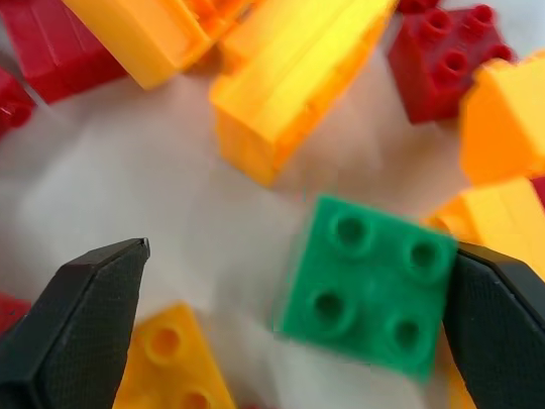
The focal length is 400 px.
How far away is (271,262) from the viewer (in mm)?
117

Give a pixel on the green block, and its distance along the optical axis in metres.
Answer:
(373, 284), 0.085 metres

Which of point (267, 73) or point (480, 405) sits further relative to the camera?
point (267, 73)

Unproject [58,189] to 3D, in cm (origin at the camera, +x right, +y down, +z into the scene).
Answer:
(-6.6, -0.5, 12.0)

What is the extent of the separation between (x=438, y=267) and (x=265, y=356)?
0.052m

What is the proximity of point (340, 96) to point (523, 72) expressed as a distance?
0.173 ft

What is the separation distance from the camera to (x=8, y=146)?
0.123m

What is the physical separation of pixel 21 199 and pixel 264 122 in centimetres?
7.9

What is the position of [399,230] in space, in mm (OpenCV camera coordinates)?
(28, 6, 88)

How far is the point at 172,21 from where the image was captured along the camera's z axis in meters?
0.100

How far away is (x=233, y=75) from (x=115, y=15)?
0.031 m

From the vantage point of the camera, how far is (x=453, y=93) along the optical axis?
122 millimetres

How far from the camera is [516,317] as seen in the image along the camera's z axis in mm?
66

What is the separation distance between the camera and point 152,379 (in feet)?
0.307

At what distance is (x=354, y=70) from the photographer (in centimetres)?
13.2

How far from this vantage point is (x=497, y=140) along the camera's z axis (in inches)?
4.42

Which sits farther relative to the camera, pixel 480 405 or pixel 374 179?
pixel 374 179
